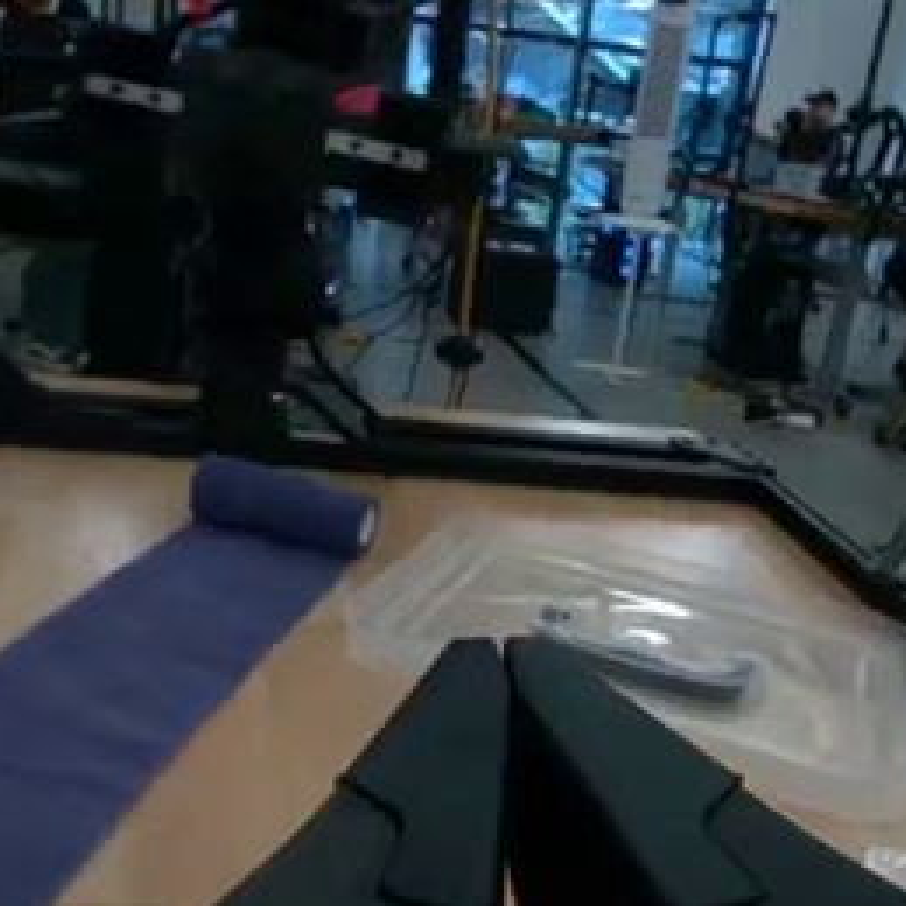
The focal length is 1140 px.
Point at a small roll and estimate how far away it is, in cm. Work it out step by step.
Pixel: (264, 501)
Edges: (194, 485), (375, 528)
Size in the image = √((375 − 194)² + (528 − 485)²) = 186 px
Real size ≈ 10.7 cm
Distance = focal length × real size / size in the image = 1140 × 10.7 / 186 = 65.6 cm
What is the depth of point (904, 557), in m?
0.69
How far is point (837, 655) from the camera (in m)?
0.58
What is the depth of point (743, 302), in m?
5.44
